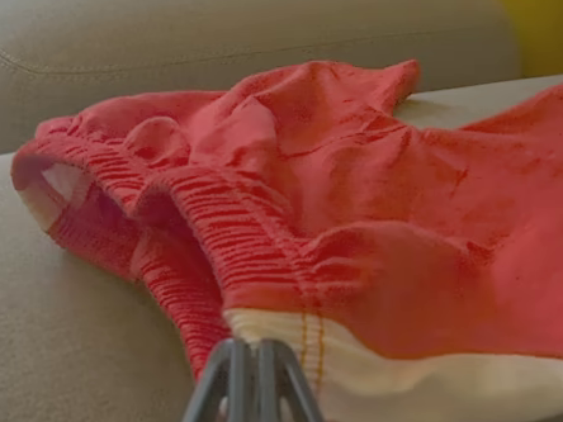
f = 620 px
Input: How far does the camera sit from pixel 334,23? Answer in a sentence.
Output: Pixel 334,23 is at a depth of 57.3 cm.
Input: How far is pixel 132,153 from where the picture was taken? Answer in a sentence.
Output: The distance between the lens and pixel 132,153 is 21.3 cm.
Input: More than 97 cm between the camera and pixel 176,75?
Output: no
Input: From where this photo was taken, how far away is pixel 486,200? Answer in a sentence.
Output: Pixel 486,200 sits 26.2 cm from the camera.
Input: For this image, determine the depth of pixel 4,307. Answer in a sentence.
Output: Along the camera's viewing axis, pixel 4,307 is 21.5 cm out.
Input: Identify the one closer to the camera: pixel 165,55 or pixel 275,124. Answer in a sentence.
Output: Weighing pixel 165,55 against pixel 275,124 for camera distance, the nearer is pixel 275,124.
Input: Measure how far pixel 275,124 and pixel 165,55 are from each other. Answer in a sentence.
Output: The distance from pixel 275,124 to pixel 165,55 is 25.8 cm.
